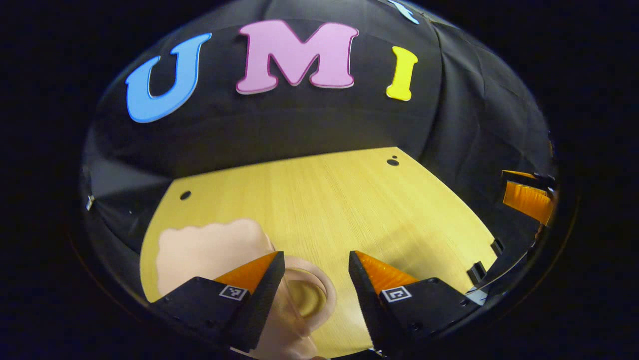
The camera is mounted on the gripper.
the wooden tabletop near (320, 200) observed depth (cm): 37.5
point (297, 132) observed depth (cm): 48.9
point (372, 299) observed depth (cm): 6.5
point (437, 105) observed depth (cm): 55.2
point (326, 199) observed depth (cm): 37.8
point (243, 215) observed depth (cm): 32.2
